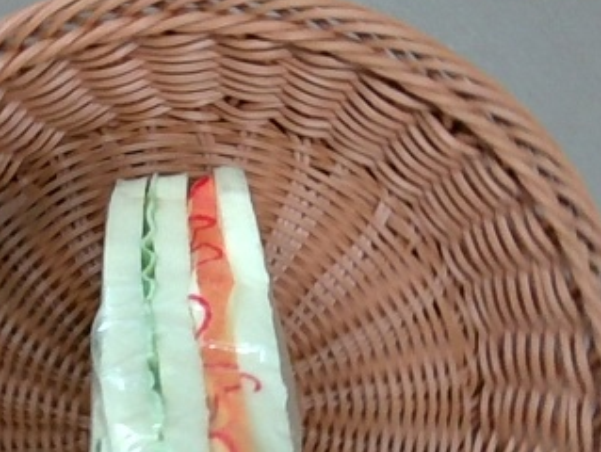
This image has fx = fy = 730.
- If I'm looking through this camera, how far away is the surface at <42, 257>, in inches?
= 10.3
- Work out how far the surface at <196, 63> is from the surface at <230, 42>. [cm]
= 1.6
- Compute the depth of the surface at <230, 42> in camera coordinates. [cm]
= 22.9
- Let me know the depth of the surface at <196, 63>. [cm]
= 24.0
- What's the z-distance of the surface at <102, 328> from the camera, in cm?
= 21.0
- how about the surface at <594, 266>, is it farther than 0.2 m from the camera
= Yes.
